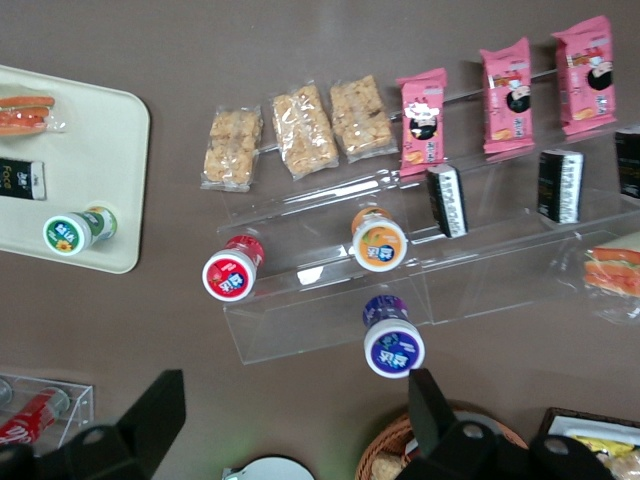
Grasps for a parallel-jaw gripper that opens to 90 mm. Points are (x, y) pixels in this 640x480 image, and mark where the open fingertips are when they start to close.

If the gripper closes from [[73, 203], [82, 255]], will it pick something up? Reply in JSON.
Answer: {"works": true}

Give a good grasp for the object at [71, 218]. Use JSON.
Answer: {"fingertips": [[65, 205], [91, 255]]}

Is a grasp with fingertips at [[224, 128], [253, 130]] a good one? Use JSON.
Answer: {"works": false, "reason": "too_narrow"}

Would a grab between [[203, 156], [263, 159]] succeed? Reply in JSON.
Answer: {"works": true}

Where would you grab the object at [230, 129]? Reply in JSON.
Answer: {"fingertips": [[203, 144], [265, 154]]}

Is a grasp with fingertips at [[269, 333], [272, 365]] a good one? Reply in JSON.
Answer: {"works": true}

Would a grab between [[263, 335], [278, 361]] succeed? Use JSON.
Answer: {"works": true}

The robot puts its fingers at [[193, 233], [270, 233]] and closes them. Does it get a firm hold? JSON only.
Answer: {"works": false, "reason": "slips"}

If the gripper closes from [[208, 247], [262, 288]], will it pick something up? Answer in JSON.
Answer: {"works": true}

